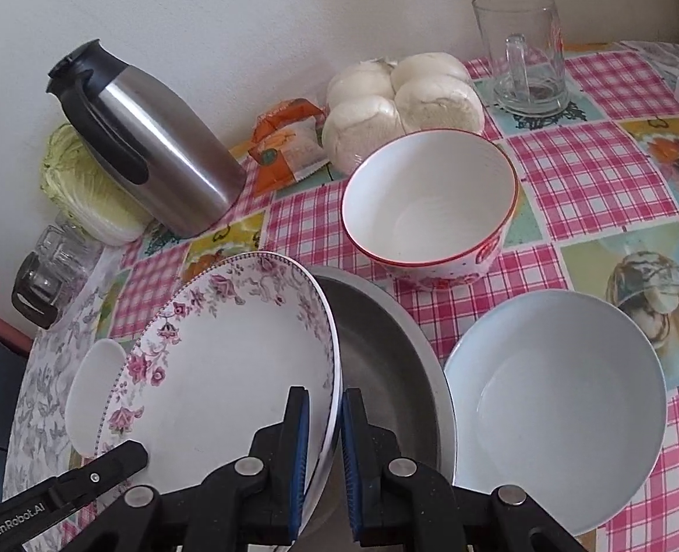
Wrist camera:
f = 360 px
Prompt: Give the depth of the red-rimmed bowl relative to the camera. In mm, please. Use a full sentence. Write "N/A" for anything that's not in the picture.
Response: From the look of it, the red-rimmed bowl is 273 mm from the camera.

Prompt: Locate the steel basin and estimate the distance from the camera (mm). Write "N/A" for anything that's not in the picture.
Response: x=383, y=358, 177 mm

